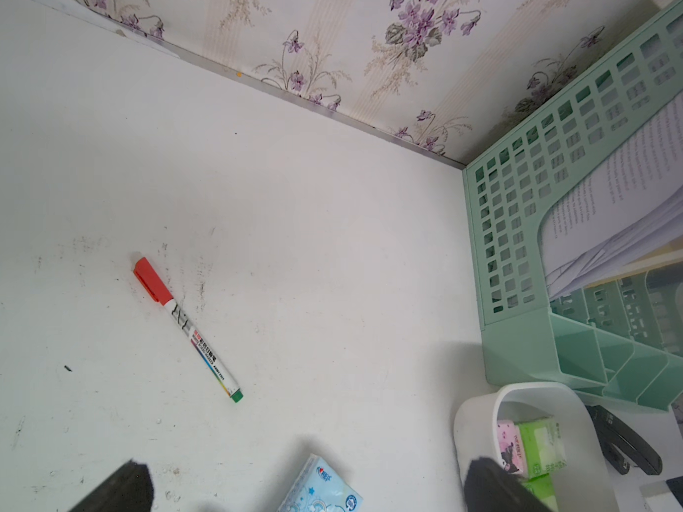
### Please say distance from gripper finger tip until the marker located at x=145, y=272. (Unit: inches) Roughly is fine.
Something like 10 inches.

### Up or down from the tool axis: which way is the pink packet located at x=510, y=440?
Go down.

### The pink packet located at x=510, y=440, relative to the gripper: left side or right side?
For the pink packet located at x=510, y=440, it's right.

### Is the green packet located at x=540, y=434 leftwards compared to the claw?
No.

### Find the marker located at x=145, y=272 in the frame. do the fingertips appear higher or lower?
The fingertips are lower in the frame.

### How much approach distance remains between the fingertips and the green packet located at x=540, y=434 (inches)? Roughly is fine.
Looks like 8 inches.

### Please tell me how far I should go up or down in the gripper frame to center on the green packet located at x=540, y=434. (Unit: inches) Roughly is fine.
Shift 9 inches down.

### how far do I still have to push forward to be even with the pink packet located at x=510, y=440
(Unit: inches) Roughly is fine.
Approximately 8 inches.

